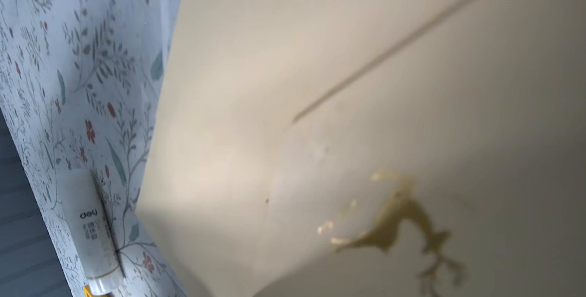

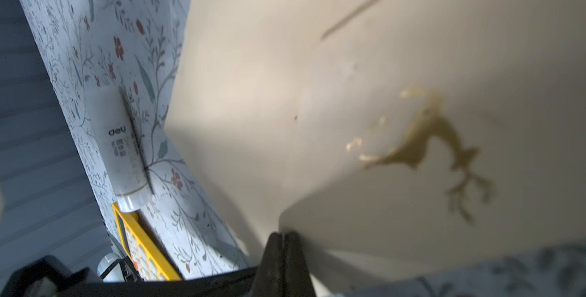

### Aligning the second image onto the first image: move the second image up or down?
down

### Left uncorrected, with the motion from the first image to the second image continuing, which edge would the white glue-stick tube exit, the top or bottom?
top

